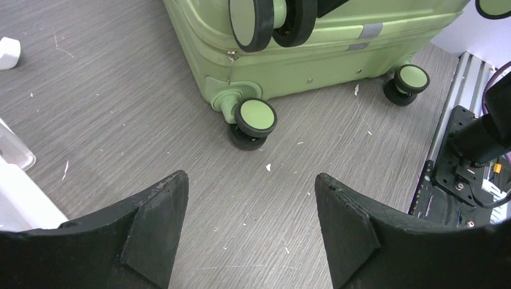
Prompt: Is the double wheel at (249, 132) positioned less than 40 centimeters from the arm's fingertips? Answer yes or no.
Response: Yes.

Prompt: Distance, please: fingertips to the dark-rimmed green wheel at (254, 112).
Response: It's 0.188 meters.

